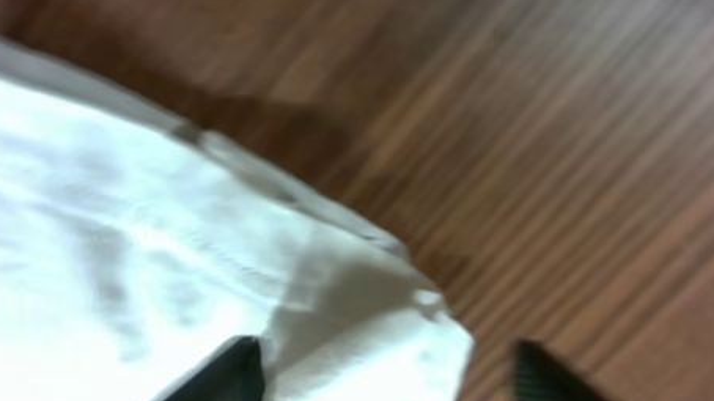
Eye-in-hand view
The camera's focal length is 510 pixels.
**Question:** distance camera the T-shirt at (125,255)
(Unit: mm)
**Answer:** It's 140 millimeters away.

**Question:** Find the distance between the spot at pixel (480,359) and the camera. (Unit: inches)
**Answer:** The depth is 7.6 inches.

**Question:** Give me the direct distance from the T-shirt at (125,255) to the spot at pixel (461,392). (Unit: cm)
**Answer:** Around 13.2 centimeters, point to point.

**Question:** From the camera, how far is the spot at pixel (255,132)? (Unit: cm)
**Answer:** I'd say 13.6 centimeters.

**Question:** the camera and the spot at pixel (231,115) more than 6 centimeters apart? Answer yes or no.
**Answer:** Yes.

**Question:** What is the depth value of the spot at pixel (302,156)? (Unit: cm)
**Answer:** About 14.1 centimeters from the camera.

